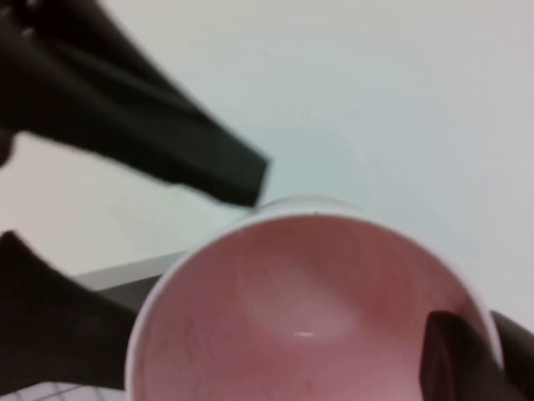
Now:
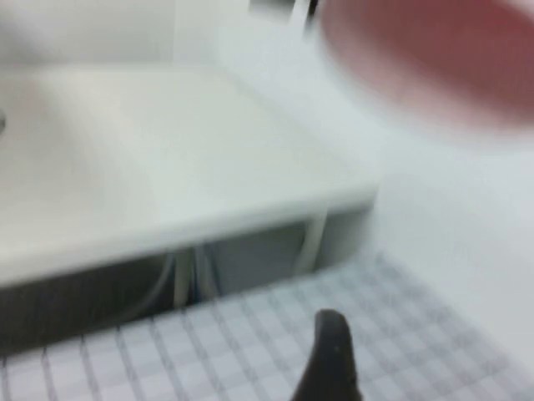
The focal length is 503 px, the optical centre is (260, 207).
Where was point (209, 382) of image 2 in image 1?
out of view
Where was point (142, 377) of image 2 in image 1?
out of view
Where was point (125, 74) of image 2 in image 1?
out of view
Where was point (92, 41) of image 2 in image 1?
out of view
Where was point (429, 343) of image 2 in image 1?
out of view
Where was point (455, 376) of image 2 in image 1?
out of view
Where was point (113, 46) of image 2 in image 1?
out of view
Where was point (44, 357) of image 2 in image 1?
out of view
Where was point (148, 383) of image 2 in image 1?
out of view
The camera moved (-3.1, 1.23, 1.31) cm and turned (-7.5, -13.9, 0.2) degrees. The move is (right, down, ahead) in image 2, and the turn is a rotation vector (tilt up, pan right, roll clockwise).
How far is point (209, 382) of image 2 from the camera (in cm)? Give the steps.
In image 1: out of view, so can't triangulate
Depth by eye ≈ 53.8 cm
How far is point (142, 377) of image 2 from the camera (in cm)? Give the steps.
In image 1: out of view, so can't triangulate
Depth by eye ≈ 53.3 cm
